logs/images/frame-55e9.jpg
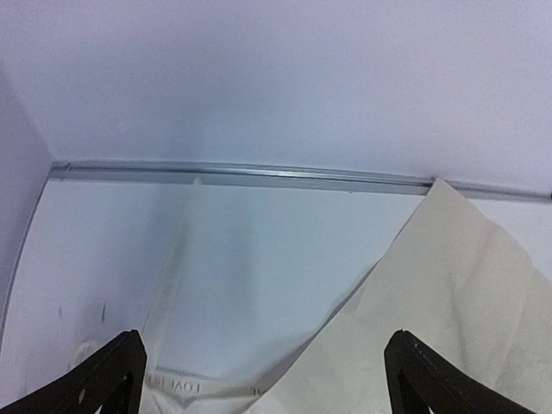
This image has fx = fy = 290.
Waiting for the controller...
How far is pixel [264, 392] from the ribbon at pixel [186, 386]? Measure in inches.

3.2in

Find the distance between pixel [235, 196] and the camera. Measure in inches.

15.4in

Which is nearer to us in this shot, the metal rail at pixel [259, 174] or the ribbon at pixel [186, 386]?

the ribbon

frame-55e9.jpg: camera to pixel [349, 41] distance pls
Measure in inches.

10.2in

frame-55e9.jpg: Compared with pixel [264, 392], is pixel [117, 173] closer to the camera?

no

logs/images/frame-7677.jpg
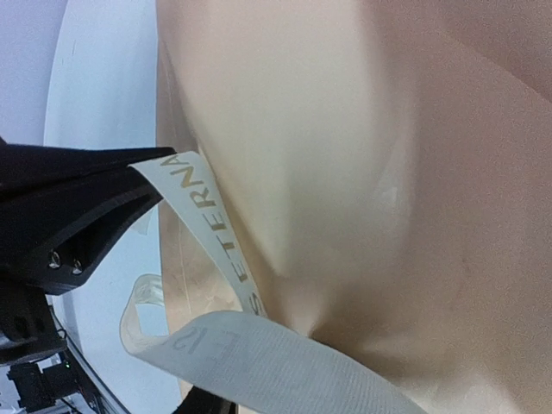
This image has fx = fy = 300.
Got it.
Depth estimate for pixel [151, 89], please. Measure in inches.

8.2in

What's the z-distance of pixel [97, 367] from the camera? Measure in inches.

14.5in

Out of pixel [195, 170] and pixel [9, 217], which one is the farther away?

pixel [195, 170]

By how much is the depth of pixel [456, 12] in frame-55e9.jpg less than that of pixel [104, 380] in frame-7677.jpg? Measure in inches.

5.9in

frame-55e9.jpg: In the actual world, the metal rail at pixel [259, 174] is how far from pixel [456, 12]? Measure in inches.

13.0in

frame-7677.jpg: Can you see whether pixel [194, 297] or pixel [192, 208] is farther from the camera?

pixel [194, 297]

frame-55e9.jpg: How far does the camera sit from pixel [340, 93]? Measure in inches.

12.6in

